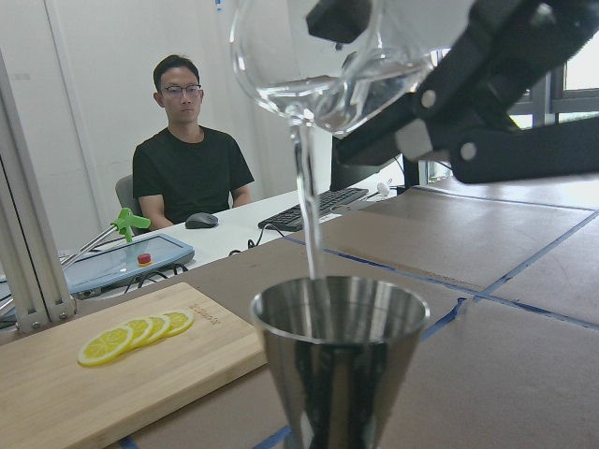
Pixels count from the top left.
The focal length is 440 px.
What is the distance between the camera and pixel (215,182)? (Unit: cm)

184.9 cm

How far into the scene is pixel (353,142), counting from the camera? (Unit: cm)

19.2 cm

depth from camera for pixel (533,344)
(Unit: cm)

41.5 cm

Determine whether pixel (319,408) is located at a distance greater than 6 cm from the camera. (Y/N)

Y

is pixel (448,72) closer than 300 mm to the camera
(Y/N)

Y

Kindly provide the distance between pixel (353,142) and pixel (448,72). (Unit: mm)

58 mm

